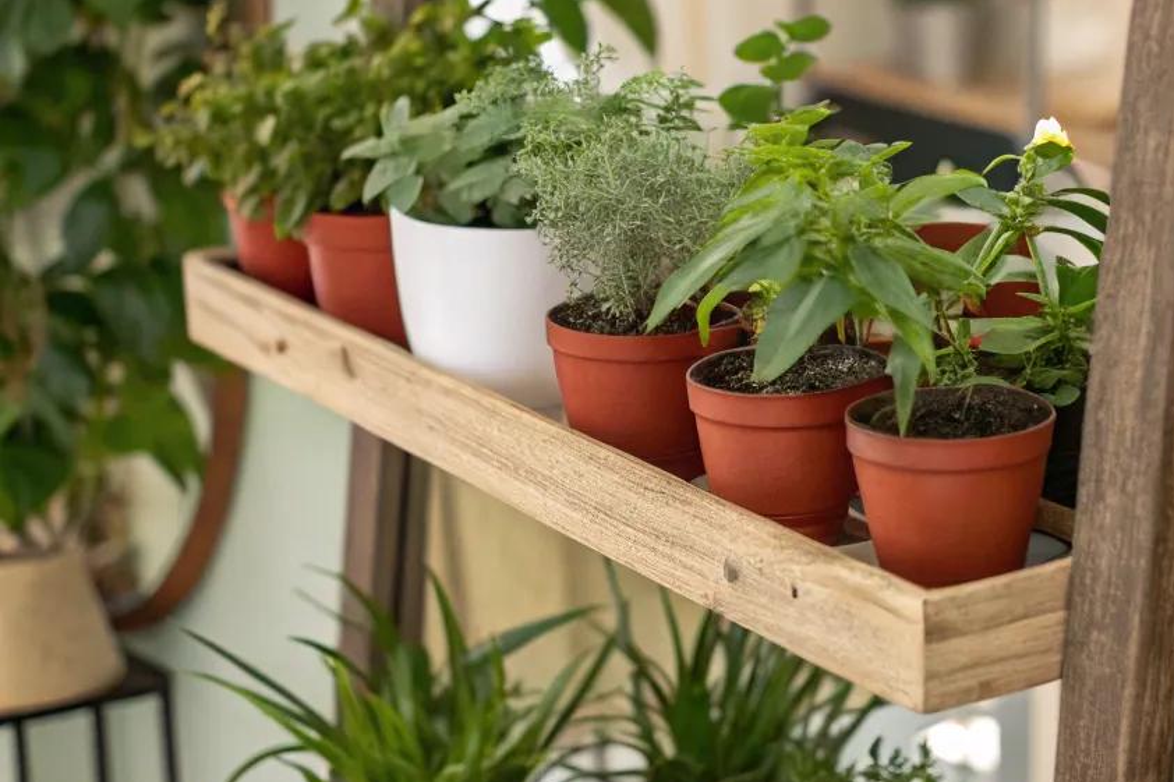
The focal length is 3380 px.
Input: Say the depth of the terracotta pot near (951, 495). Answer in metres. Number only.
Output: 1.47
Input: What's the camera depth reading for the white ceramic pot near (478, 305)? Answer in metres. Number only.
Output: 1.76
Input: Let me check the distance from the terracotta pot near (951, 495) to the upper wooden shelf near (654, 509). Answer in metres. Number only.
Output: 0.17
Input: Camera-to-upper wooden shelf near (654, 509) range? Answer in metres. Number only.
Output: 1.58
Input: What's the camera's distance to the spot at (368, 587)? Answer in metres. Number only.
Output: 2.11
